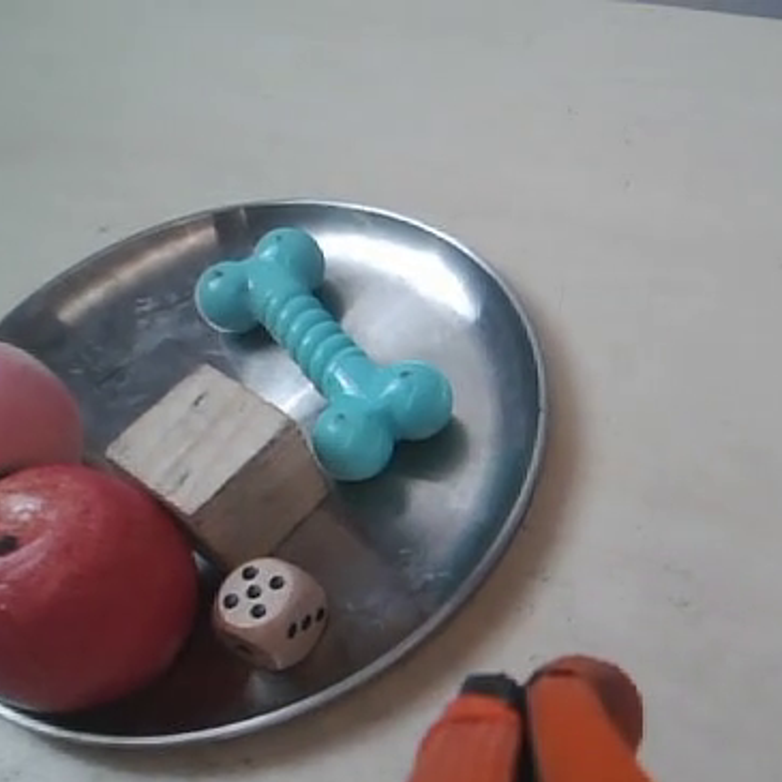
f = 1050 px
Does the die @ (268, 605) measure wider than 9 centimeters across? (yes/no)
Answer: no
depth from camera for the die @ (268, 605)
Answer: Estimated at 35.4 centimeters.
